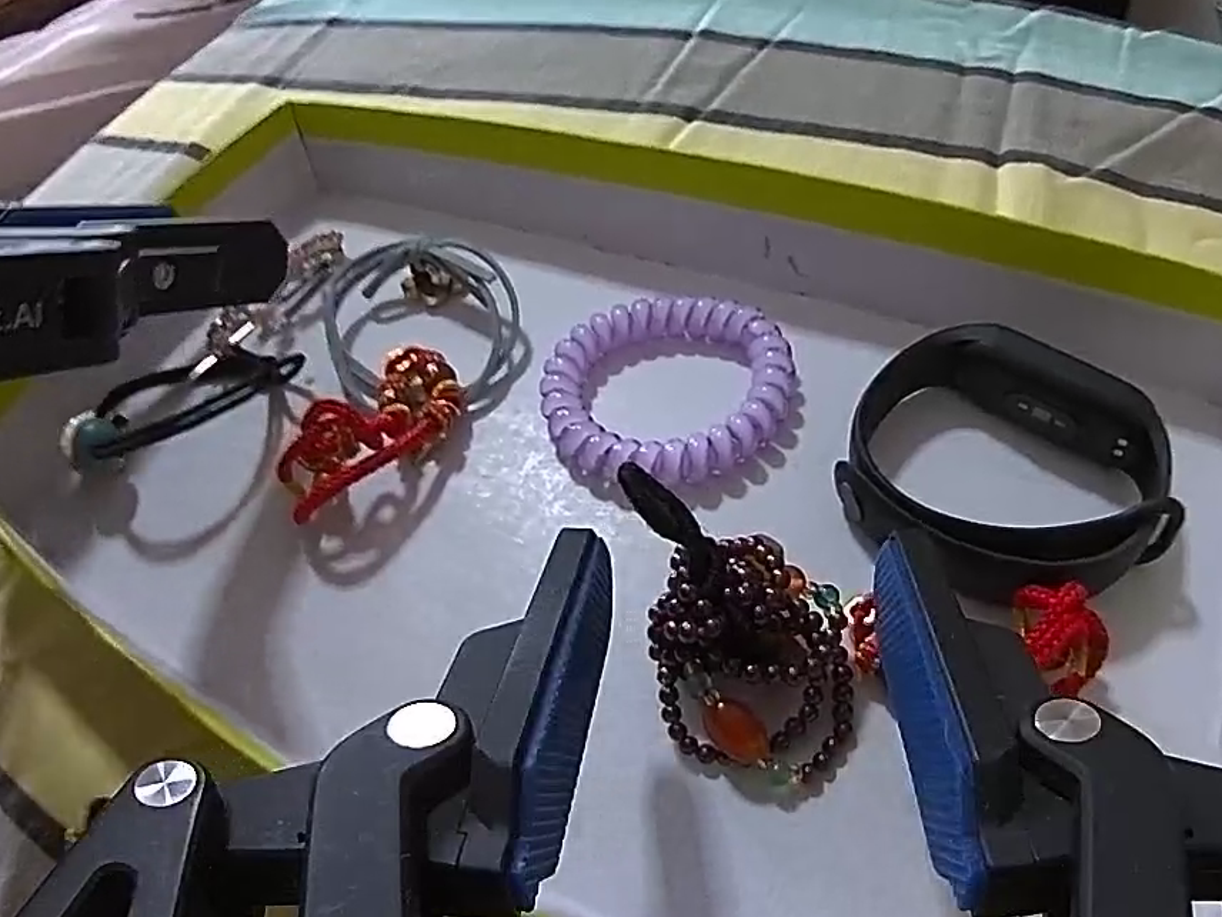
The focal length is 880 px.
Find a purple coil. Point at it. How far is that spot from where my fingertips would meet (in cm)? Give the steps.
Where the fingertips would meet: at (743, 578), depth ≈ 12.9 cm
Purple coil: at (738, 327), depth ≈ 19.4 cm
Ahead = object depth - fingertip depth = 19.4 - 12.9 = 6.5 cm
Right of the fingertips ≈ -0.1 cm
Down from the fingertips ≈ -3.8 cm
Straight-line distance = √(ahead² + right² + down²) = √(6.5² + (-0.1)² + (-3.8)²) = 7.5 cm
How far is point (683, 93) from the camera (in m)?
0.281
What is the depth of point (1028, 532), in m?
0.143
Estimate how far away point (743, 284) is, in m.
0.210
